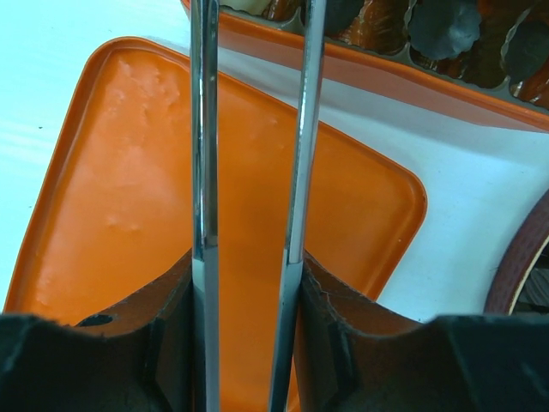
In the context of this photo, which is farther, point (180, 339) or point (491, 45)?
point (491, 45)

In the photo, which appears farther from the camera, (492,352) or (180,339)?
(180,339)

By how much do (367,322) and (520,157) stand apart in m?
0.187

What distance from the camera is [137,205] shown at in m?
0.191

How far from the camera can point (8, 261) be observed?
19.3 centimetres

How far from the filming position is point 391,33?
6.08 inches

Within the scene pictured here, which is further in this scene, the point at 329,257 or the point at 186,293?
the point at 329,257

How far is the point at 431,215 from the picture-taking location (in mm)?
215

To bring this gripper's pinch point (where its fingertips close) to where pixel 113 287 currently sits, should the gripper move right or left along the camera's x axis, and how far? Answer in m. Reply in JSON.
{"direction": "left", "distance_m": 0.079}

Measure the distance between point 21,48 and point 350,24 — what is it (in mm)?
152

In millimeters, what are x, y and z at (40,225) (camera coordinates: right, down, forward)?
(-123, 10, 187)

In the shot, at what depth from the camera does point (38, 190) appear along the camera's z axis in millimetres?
184

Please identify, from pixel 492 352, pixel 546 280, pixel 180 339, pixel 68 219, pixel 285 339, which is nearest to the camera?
pixel 492 352

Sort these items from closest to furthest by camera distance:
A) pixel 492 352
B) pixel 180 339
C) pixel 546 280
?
pixel 492 352, pixel 180 339, pixel 546 280

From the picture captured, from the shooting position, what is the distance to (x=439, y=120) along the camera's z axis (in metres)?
0.200

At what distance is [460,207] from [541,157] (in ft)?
0.166

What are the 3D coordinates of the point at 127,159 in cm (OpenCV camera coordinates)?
(-7.5, -2.4, 18.4)

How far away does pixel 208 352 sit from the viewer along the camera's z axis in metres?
0.103

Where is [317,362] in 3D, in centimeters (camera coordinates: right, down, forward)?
(0.9, 3.3, 8.0)

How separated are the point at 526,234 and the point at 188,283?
198 millimetres

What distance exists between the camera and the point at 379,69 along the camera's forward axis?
138 mm

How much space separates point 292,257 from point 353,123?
0.111m

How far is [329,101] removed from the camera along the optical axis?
0.190 m

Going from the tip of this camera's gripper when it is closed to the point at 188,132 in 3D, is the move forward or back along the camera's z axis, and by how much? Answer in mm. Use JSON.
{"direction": "forward", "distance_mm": 35}

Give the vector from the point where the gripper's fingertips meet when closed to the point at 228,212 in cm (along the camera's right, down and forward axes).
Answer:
(-1.4, -1.4, 4.8)

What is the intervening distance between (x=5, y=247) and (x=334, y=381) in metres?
0.201

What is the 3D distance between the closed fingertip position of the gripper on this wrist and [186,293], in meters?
0.057
